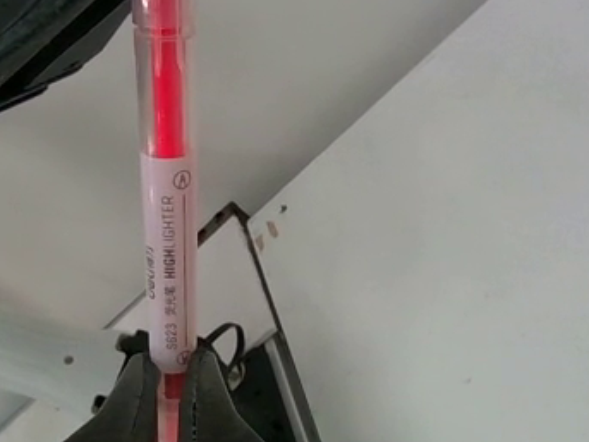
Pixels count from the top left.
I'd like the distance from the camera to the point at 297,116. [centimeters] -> That's 72.3 cm.
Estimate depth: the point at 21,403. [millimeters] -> Roughly 850 mm.
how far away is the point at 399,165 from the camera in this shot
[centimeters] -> Looks like 61.8 cm.
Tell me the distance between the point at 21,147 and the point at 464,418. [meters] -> roughly 0.489 m
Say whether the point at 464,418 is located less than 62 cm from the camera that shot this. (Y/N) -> Y.
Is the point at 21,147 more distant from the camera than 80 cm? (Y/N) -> N.
